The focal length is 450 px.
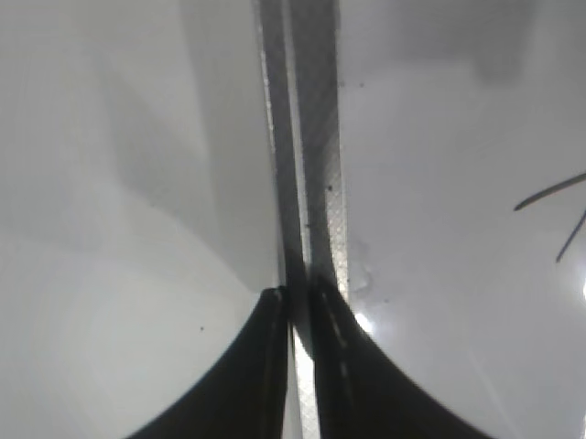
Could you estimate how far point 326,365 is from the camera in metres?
0.089

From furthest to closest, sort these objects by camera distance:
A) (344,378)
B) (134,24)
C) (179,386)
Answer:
1. (179,386)
2. (134,24)
3. (344,378)

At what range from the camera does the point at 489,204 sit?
0.158 metres

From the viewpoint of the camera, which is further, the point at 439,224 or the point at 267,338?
the point at 439,224

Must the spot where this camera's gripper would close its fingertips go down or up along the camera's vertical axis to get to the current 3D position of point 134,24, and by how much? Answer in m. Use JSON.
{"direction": "up", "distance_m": 0.080}

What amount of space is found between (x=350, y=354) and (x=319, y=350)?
17 mm

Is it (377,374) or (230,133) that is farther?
(230,133)

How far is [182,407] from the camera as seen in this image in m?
0.069

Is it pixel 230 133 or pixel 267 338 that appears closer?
pixel 267 338

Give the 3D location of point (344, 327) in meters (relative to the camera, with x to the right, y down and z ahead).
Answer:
(0.011, 0.026, 0.094)

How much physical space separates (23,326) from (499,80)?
0.173 metres

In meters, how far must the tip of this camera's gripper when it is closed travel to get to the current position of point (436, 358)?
0.081

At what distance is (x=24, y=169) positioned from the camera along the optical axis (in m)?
0.134

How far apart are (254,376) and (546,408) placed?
172 millimetres

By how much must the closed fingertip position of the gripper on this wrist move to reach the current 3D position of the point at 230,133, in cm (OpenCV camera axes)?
(-2.1, -5.3, 1.4)

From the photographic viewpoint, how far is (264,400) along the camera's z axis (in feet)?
0.231

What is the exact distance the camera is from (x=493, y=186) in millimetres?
154

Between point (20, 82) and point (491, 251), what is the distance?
160mm

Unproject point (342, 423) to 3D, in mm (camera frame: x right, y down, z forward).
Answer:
(7, 32, 66)

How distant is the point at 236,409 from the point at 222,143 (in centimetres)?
8.5

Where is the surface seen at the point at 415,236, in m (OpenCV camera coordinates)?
(0.043, 0.011, 0.160)

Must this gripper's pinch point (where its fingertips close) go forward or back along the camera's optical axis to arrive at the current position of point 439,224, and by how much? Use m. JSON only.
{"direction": "forward", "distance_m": 0.039}

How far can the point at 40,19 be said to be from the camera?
0.119m

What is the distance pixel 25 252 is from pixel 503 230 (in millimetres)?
161

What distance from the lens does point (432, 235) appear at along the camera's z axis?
0.161 metres

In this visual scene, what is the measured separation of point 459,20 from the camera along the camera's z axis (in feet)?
0.416

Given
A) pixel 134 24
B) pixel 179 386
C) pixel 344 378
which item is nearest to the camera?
pixel 344 378
